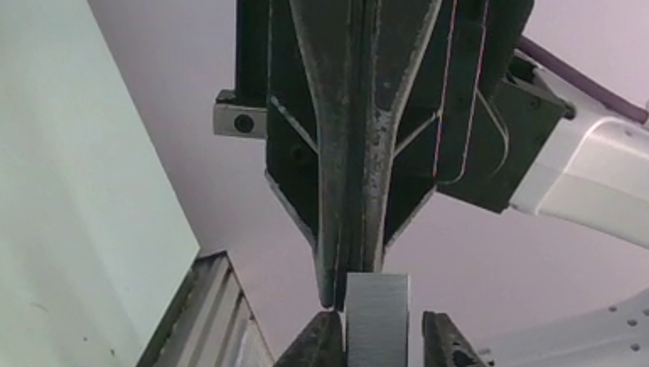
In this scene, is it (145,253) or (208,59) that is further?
(208,59)

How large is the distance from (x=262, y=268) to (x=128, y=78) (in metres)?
0.227

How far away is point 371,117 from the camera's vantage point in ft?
0.532

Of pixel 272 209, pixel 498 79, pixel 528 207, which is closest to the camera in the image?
pixel 498 79

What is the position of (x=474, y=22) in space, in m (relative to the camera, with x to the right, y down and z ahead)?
(0.043, -0.046, 0.209)

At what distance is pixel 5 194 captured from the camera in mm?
410

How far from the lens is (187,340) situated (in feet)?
1.895

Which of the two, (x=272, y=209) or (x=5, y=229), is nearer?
(x=5, y=229)

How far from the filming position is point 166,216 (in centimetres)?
63.2

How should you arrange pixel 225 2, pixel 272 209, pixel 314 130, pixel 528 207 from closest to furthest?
pixel 314 130
pixel 528 207
pixel 225 2
pixel 272 209

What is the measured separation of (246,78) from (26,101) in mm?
296

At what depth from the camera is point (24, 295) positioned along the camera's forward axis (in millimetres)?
391

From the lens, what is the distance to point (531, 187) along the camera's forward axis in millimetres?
322

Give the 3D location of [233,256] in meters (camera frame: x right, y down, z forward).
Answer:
(-0.092, 0.077, 0.756)

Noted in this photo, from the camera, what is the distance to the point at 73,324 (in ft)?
1.399

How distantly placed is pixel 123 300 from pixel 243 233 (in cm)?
25.7

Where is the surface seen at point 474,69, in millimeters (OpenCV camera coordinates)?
(44, -33, 212)

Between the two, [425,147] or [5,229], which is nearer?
[425,147]

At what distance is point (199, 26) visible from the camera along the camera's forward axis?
2.248 ft

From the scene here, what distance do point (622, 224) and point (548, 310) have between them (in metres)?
0.446

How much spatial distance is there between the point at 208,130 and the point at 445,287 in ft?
0.958

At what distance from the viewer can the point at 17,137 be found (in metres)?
0.443

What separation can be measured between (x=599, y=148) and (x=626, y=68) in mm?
387
